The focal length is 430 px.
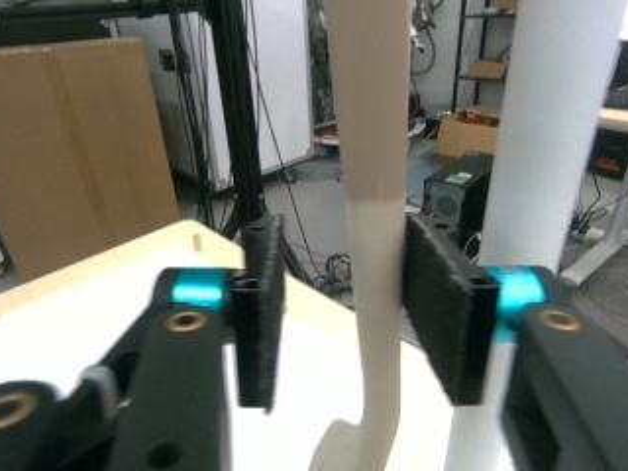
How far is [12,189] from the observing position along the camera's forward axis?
1615 millimetres

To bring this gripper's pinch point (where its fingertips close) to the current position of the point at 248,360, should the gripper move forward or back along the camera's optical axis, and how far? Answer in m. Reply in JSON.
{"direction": "back", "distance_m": 0.034}

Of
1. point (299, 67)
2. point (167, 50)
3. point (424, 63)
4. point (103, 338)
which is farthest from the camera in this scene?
point (424, 63)

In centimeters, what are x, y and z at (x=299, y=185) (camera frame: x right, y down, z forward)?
(-8.9, -29.9, 254.8)

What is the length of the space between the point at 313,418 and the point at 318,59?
283.0cm

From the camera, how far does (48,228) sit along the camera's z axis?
1740 mm

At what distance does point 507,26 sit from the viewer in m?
2.865

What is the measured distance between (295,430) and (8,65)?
1723 mm

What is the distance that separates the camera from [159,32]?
208.4 cm

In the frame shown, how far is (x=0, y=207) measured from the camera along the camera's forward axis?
1.611 metres

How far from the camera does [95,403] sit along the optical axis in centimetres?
6.0

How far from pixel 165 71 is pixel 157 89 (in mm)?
144

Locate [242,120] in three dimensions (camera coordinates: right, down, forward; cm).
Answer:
(-24.2, -38.7, 142.8)

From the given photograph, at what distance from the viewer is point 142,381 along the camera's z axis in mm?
56

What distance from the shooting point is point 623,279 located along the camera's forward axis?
5.295 feet

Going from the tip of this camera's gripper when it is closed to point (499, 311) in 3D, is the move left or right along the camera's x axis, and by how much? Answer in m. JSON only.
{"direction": "right", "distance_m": 0.027}

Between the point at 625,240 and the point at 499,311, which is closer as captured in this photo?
the point at 499,311

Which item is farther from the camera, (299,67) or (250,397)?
(299,67)

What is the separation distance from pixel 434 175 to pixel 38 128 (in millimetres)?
1536

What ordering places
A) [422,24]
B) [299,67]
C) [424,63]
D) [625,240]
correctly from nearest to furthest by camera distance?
1. [625,240]
2. [299,67]
3. [422,24]
4. [424,63]

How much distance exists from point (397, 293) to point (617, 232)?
1.988 metres

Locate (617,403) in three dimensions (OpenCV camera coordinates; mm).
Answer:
(37, 20, 52)

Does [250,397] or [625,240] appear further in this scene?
[625,240]

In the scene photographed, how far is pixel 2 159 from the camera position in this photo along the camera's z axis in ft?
5.121

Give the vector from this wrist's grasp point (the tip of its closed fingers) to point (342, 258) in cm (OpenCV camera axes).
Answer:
(11.4, 8.9, 169.6)

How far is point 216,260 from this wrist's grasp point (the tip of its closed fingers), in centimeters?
57.7

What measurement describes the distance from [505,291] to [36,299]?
0.677m
